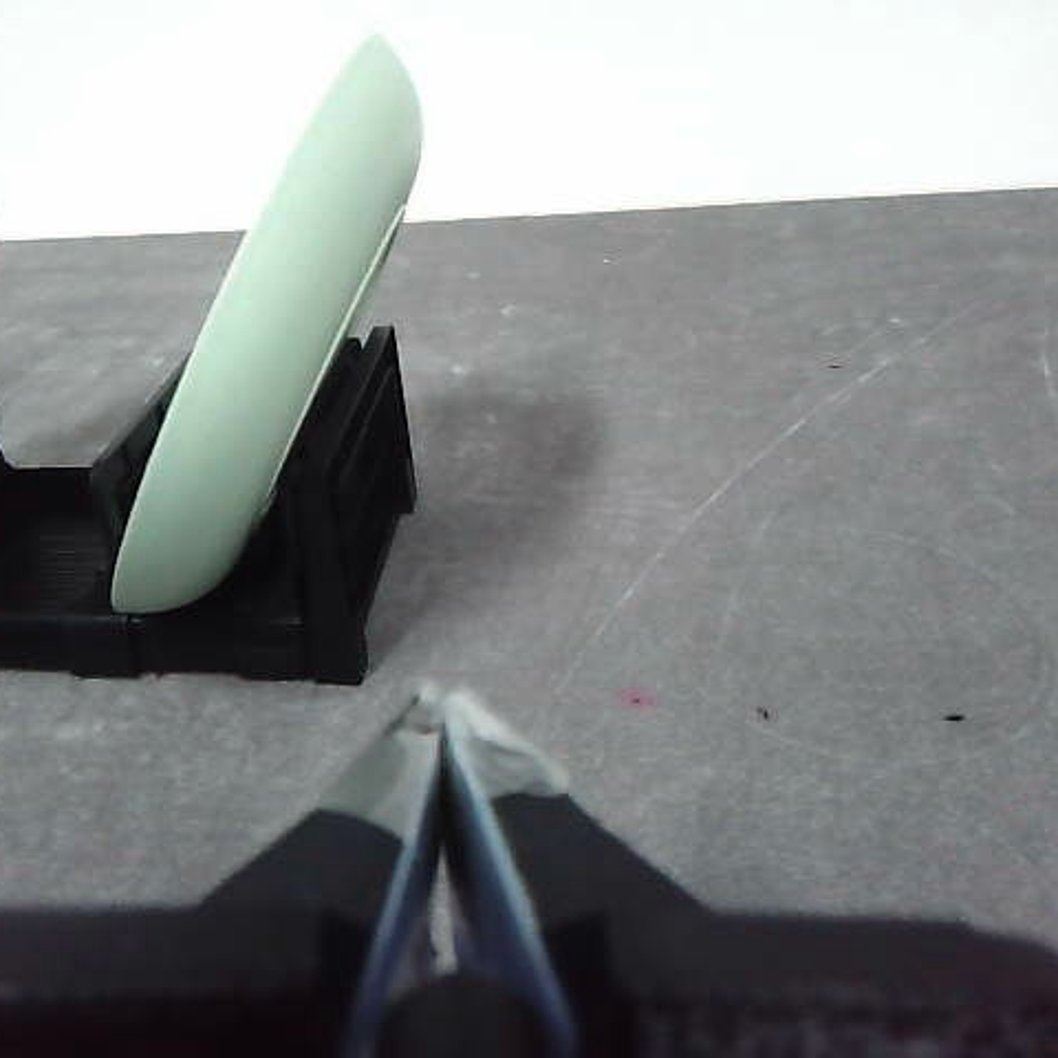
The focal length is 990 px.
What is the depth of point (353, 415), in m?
0.312
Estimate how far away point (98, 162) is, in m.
0.769
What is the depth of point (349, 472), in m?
0.310
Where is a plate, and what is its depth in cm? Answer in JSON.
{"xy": [303, 270], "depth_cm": 24.0}
